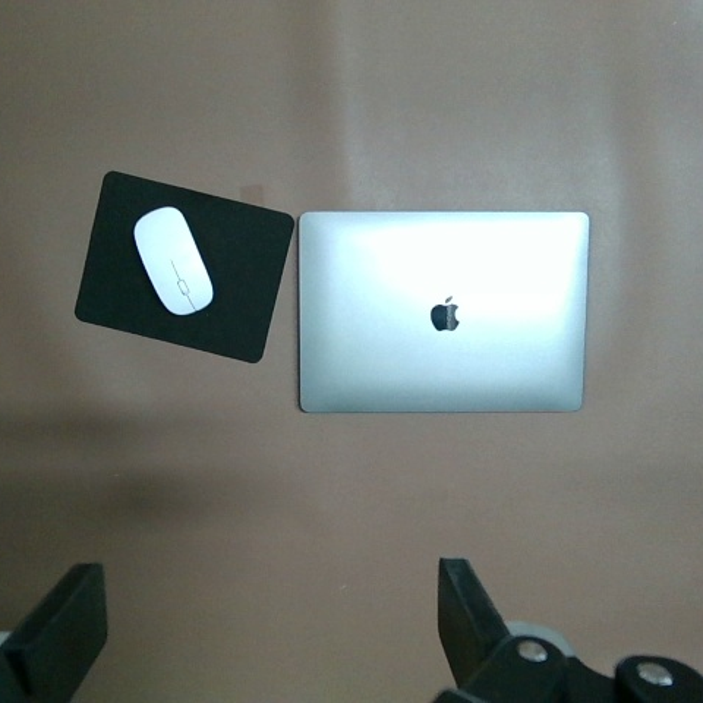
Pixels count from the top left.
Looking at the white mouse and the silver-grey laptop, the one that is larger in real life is the silver-grey laptop.
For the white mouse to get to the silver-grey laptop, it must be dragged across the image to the right.
